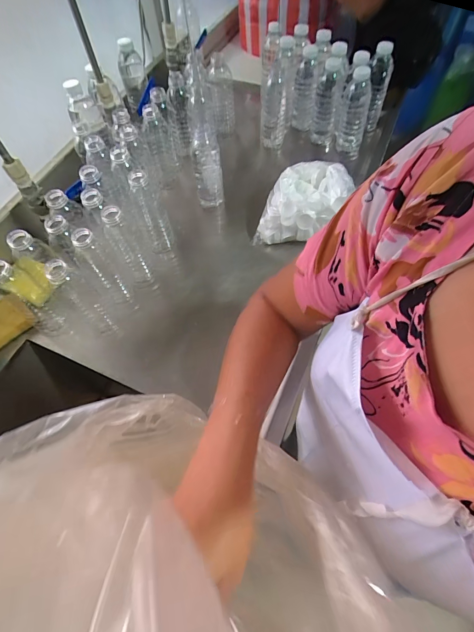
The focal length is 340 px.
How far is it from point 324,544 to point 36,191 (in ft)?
2.103

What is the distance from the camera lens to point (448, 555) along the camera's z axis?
22.5cm

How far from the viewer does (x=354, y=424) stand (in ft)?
0.937

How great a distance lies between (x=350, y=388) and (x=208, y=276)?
0.455m

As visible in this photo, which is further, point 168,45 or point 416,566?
point 168,45

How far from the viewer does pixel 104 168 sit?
693 mm

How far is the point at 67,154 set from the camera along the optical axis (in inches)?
27.02

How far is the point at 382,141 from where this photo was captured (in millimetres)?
844

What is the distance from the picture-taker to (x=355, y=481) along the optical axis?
0.300 metres

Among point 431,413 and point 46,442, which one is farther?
point 46,442

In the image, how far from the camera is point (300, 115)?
0.833 m

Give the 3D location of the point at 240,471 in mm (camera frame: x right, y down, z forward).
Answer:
(3, 118, 259)

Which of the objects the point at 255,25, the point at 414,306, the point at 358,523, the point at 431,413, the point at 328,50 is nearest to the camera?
the point at 431,413

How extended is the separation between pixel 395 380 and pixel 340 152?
753 millimetres

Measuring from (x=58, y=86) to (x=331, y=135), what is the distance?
612mm

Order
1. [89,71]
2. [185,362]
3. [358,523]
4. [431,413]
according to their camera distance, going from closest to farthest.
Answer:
[431,413] → [358,523] → [185,362] → [89,71]

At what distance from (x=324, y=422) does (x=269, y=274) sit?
0.381 meters

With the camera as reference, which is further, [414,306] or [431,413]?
[414,306]

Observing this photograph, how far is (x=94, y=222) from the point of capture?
609mm

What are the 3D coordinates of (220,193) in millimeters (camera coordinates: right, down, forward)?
(-35, -262, 729)

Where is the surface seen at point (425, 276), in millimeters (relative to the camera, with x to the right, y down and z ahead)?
(129, -27, 234)

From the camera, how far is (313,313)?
1.198 ft

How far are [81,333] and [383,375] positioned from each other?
0.564m
